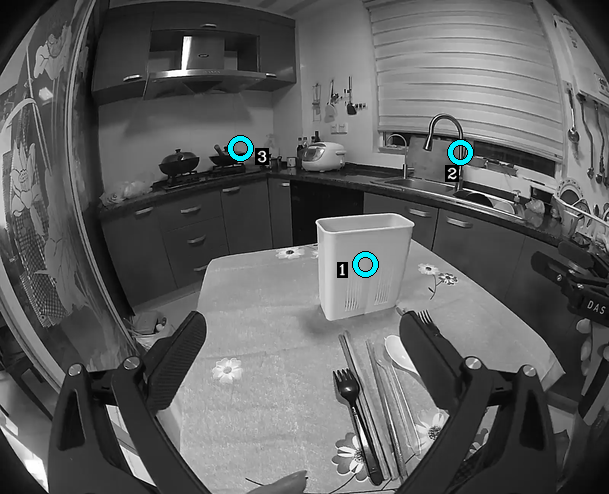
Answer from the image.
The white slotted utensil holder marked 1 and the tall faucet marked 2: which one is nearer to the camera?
white slotted utensil holder
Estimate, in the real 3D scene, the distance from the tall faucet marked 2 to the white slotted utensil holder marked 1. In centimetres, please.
118.2
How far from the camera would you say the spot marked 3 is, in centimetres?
205.7
